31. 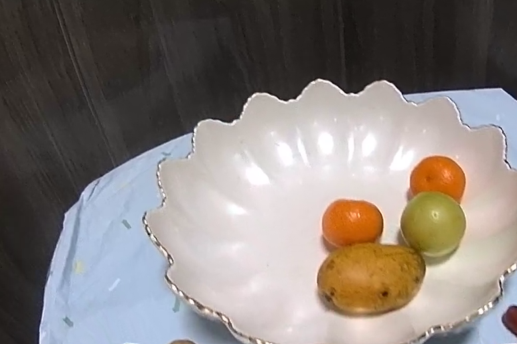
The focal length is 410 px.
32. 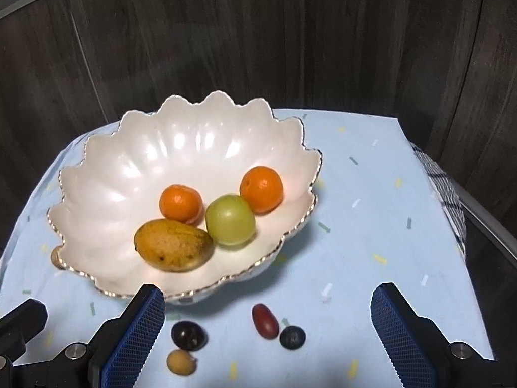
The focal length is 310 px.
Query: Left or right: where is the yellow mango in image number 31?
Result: Right.
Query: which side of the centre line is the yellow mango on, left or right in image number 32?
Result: Left.
